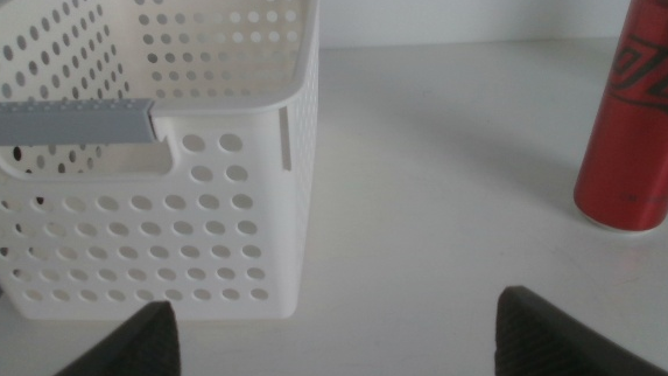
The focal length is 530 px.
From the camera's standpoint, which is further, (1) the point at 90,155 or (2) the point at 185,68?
(2) the point at 185,68

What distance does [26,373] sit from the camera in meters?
0.26

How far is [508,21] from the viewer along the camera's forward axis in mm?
589

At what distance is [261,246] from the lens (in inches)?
10.30

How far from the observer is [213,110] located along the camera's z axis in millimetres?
205

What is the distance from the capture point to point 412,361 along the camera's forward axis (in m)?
0.26

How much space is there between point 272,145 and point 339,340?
0.11m

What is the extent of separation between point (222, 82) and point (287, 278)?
255mm

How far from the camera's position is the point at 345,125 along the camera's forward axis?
18.37 inches

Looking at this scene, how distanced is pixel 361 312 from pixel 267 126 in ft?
0.40

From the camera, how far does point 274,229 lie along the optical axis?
10.04 inches

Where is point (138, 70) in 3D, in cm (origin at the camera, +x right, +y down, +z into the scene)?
(-17.2, -10.3, 46.5)

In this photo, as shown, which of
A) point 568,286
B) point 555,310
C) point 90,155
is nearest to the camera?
point 555,310

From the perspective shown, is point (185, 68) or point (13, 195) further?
point (185, 68)

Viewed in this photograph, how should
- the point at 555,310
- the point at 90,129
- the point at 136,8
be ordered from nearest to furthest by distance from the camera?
the point at 555,310, the point at 90,129, the point at 136,8

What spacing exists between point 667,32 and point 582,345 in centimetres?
22.7

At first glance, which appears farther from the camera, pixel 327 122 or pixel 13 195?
pixel 327 122

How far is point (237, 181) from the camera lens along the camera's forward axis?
0.23m

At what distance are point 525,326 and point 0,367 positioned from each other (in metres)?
0.27

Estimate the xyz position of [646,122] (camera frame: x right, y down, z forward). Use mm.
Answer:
(167, -35, 288)

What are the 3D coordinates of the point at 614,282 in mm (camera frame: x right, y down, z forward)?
(158, 53, 301)

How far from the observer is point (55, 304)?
0.940ft

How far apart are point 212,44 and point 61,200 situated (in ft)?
0.81
